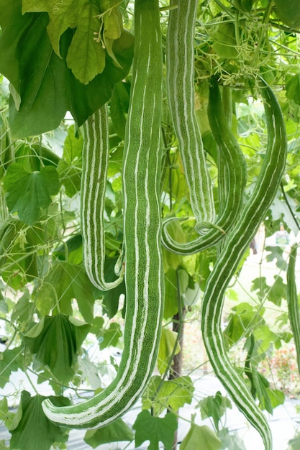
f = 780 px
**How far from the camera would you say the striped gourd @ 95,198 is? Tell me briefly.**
Looks like 136 cm.

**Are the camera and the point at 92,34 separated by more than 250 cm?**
Nope

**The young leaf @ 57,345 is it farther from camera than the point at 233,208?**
Yep

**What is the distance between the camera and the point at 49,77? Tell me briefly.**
About 140 cm from the camera.

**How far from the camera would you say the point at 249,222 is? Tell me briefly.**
About 142 cm.

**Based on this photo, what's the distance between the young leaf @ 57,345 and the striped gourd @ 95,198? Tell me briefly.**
About 65 cm apart.

